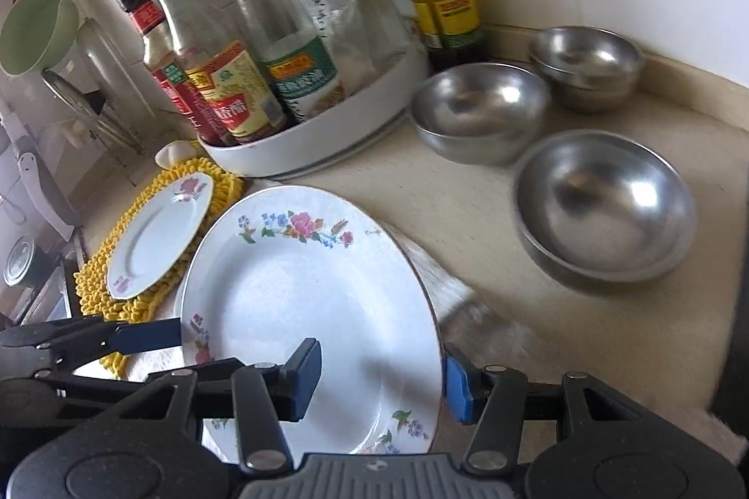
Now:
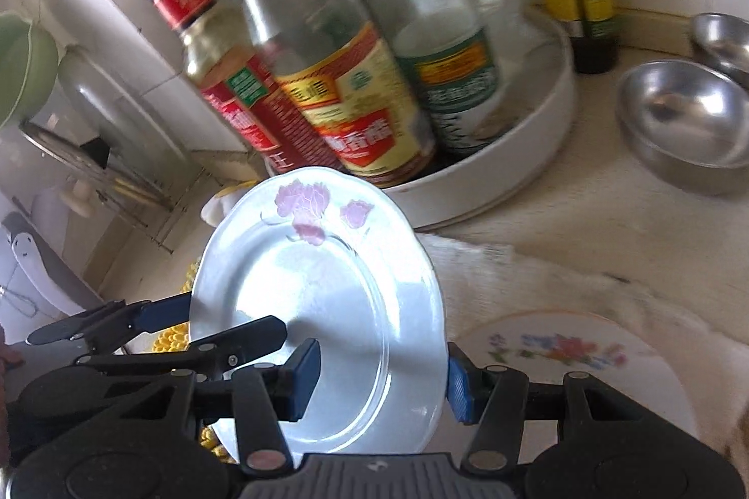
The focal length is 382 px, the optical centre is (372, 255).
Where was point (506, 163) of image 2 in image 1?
[321, 134]
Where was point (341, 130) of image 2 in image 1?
[217, 105]
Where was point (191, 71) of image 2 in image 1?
[145, 60]
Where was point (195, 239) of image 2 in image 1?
[150, 178]
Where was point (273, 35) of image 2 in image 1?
[181, 46]
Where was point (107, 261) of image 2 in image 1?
[88, 189]
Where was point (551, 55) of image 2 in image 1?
[398, 62]
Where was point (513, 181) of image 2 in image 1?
[331, 149]
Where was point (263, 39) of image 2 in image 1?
[176, 48]
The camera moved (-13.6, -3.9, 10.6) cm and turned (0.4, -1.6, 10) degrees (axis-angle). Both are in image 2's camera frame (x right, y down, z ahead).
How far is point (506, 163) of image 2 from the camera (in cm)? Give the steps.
Same point in image 1: (321, 134)
Lens distortion: too large to triangulate
Depth by eye: about 21.9 cm
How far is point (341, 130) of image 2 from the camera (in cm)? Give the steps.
Same point in image 1: (217, 105)
Lens distortion: too large to triangulate
Depth by eye: about 20.4 cm
